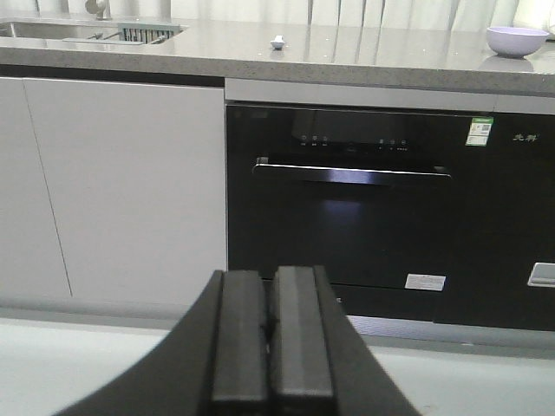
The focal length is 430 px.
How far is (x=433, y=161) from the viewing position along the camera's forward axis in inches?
38.99

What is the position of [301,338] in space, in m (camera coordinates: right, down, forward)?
(0.007, 0.029, 0.085)

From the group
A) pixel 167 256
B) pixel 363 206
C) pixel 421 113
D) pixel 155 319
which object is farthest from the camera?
pixel 155 319

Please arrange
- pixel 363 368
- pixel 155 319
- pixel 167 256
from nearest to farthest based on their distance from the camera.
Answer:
pixel 363 368 → pixel 167 256 → pixel 155 319

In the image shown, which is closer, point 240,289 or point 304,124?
point 240,289

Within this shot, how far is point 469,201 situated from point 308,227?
392 mm

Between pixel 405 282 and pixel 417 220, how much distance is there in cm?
20.2

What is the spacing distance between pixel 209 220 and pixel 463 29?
3.497 feet

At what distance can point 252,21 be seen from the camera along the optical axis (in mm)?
1491

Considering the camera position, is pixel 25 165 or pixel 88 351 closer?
pixel 25 165

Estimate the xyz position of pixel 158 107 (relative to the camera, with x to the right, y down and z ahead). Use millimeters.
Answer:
(-247, -187, 979)

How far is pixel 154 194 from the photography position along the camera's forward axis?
1085 millimetres

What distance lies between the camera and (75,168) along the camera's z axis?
1.067 meters

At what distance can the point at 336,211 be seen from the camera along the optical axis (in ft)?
3.488

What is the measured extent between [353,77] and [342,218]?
1.147 ft

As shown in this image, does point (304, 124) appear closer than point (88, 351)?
Yes

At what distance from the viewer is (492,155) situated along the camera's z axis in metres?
0.977

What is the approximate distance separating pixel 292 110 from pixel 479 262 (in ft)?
2.081

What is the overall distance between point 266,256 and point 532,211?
66.3cm

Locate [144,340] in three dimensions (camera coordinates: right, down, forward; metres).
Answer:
(-0.364, 0.450, 1.285)

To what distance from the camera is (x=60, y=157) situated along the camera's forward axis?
105.5 centimetres

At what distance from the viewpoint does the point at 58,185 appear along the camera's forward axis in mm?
1093

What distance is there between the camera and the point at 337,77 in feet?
3.021
